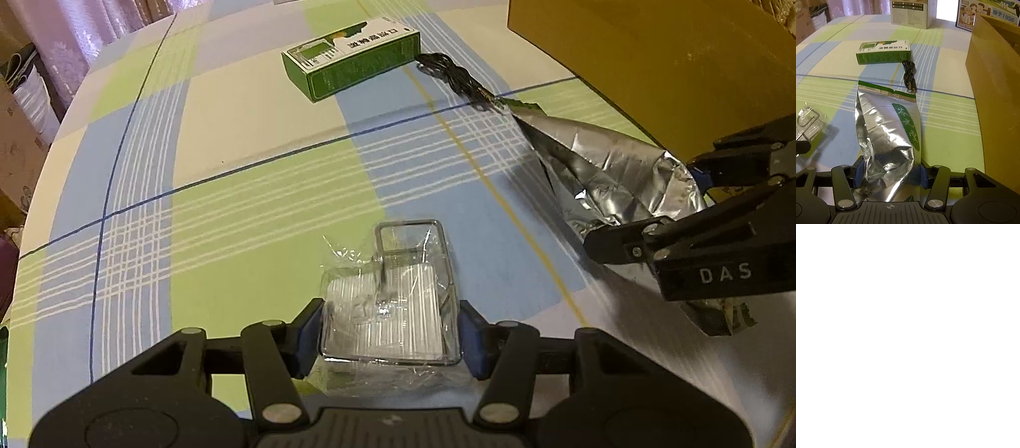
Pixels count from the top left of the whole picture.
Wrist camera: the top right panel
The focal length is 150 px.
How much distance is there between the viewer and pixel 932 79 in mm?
282

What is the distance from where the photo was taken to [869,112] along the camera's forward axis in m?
0.13

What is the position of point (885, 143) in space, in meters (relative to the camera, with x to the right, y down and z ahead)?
(-0.017, 0.024, 0.113)

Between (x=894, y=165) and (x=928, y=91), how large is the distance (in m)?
0.17

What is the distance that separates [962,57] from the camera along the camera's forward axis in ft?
1.12

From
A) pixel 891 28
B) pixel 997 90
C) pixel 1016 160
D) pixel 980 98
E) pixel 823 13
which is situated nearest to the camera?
pixel 1016 160

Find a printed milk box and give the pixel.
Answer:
[991,3]

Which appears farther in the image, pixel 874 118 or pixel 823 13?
pixel 823 13

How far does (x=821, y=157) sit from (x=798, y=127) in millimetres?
52

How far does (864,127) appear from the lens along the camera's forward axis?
0.403 ft

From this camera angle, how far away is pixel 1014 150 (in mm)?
114

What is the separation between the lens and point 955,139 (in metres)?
0.20

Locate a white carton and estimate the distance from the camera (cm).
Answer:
(909,8), 40.5 cm

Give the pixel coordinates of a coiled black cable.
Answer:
(909,75)

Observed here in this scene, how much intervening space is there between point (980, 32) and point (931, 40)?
0.661ft

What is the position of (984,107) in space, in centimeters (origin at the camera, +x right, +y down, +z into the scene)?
(11.2, -0.8, 20.5)

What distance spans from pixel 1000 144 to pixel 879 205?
0.14m

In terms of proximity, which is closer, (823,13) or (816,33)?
(816,33)

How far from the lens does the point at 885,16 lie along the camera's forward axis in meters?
0.55

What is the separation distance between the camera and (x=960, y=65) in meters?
0.32

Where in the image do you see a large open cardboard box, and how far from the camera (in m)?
[1013, 103], 0.124 m
